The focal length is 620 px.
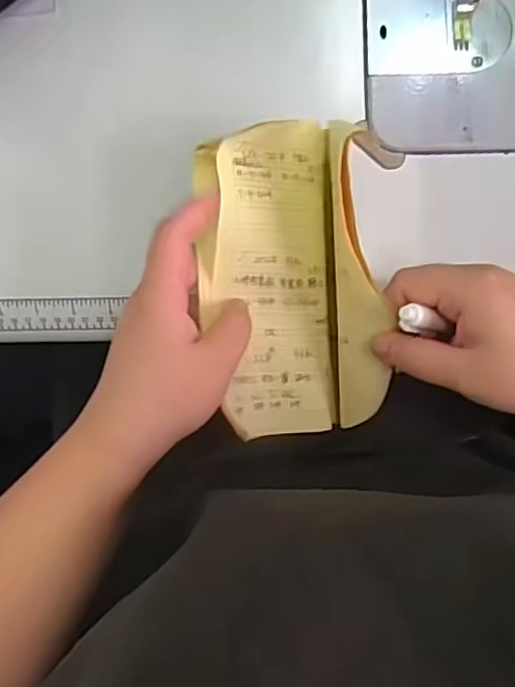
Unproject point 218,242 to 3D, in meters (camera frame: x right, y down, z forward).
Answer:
(-0.022, -0.056, 0.343)

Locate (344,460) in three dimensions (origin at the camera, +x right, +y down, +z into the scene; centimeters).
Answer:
(6.5, 8.6, 46.1)

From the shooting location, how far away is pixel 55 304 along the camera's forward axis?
0.427m

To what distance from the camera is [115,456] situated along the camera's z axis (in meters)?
0.302

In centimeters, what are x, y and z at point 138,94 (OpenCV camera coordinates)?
(-8.6, -18.0, 44.0)

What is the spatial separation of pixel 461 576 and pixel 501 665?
0.103ft

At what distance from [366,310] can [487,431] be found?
0.208 metres

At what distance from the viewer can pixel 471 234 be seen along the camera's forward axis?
1.362 feet

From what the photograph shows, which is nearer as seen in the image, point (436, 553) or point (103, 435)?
point (436, 553)

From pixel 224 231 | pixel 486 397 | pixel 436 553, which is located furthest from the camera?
pixel 224 231

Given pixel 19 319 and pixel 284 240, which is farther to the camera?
pixel 19 319

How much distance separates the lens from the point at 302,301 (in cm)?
37.0

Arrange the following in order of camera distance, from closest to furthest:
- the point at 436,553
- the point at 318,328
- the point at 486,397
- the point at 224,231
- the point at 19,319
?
the point at 436,553, the point at 486,397, the point at 224,231, the point at 318,328, the point at 19,319

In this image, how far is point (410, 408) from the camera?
48.8cm

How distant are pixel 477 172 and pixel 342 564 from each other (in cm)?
28.4

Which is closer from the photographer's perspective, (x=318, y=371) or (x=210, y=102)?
(x=318, y=371)

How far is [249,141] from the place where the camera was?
0.344m

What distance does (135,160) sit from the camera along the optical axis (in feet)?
1.471

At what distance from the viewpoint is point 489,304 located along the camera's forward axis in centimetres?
29.8

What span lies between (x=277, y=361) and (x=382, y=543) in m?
0.152

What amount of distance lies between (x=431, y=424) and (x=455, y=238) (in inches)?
5.99

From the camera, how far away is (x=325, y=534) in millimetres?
249

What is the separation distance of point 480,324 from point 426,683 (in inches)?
6.50
